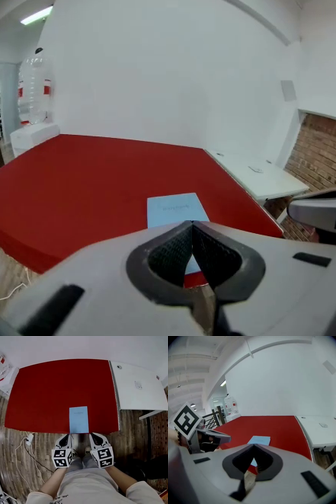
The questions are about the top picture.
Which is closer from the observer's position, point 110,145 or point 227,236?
point 227,236

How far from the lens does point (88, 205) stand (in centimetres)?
29.7

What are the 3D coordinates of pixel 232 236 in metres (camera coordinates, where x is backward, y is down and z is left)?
(-0.070, 0.052, -0.046)

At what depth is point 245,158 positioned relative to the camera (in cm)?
91.6

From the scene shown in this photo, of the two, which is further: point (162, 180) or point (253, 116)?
point (253, 116)

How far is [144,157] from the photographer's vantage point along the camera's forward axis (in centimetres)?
62.2

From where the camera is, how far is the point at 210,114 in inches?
31.82

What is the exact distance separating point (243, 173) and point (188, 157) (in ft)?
1.198

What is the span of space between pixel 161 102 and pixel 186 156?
430 mm

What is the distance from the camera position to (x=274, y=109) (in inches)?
30.39

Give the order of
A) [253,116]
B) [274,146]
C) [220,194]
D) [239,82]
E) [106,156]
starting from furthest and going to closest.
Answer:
1. [274,146]
2. [253,116]
3. [239,82]
4. [106,156]
5. [220,194]

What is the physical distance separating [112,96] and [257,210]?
1047 millimetres

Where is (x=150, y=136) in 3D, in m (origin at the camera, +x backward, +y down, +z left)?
(-0.869, -0.242, 0.137)

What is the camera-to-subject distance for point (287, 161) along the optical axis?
0.884 metres

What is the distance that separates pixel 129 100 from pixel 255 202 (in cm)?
95.1

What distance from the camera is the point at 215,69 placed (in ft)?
2.096

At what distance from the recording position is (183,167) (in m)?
0.578

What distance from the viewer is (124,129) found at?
83.3 cm

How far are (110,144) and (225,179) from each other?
2.363 feet

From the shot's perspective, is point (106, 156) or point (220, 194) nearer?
point (220, 194)

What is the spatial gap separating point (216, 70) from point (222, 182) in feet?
2.688

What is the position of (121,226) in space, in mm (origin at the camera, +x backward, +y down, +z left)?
(-259, 139, 114)

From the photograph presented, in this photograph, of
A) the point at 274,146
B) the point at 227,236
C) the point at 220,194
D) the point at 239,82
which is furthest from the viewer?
the point at 274,146
